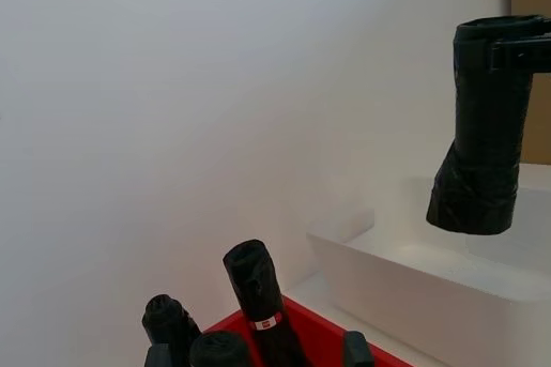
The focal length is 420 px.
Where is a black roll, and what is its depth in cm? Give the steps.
Location: (248, 262)
Edge pixels: (248, 320), (284, 306)
Apparent size = sqrt((284 - 248)^2 + (320 - 306)^2) = 39 px
Real size ≈ 3.8 cm
Distance = focal length * real size / apparent size = 420 * 3.8 / 39 = 40.9 cm
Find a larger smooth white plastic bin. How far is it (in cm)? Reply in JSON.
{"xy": [486, 304], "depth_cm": 33.2}
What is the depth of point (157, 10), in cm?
47.8
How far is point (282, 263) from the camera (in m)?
0.62
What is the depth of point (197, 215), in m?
0.54
